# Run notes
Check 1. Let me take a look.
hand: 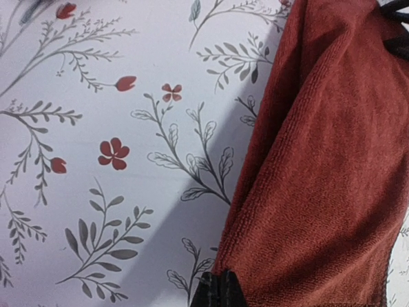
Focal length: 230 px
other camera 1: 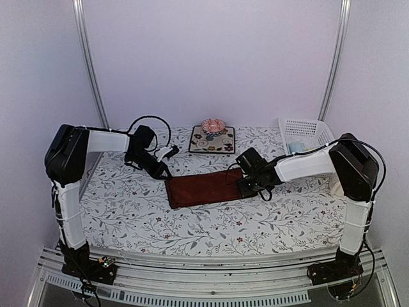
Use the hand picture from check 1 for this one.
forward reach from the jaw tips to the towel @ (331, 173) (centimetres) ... 5.2
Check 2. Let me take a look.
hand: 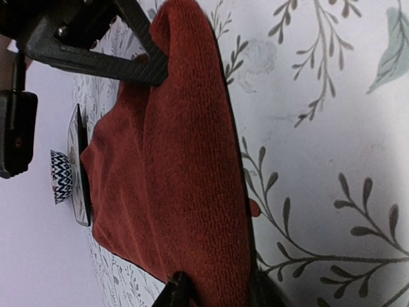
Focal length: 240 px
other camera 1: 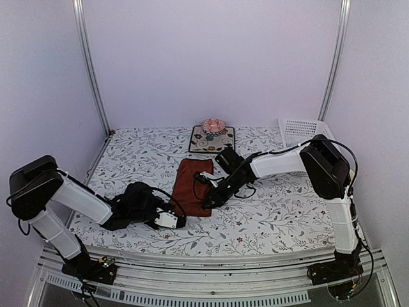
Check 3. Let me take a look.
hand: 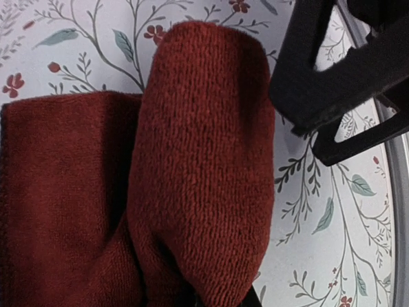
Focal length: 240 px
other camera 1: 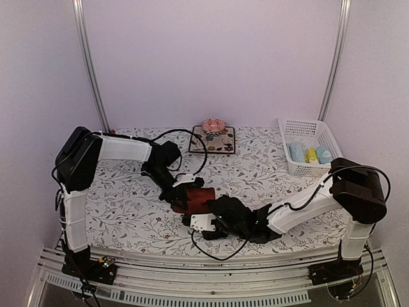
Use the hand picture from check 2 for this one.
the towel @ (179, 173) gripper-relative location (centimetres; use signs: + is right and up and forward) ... (-1.6, 4.4, 1.7)
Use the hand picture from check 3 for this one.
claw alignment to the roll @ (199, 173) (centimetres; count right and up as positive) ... (-0.5, 5.6)
